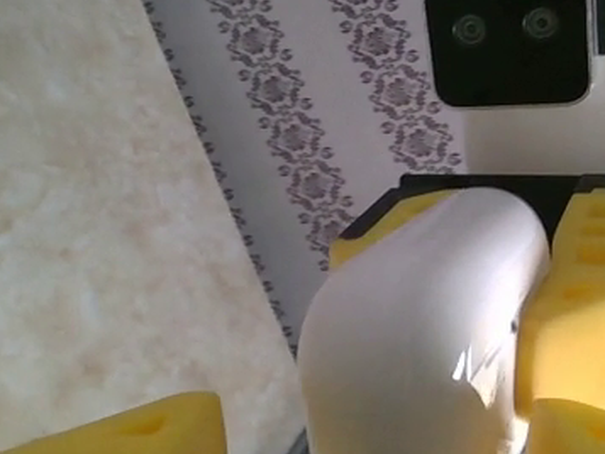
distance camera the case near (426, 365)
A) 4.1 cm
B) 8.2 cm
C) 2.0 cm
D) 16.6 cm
B) 8.2 cm
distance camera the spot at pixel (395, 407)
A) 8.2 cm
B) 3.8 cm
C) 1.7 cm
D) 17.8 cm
A) 8.2 cm
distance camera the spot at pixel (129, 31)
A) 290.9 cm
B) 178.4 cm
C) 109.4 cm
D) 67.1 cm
D) 67.1 cm
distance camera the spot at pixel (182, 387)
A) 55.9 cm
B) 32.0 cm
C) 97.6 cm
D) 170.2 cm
A) 55.9 cm
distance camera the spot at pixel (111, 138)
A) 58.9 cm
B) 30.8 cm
A) 58.9 cm
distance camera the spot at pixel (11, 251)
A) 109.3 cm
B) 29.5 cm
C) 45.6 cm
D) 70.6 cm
C) 45.6 cm
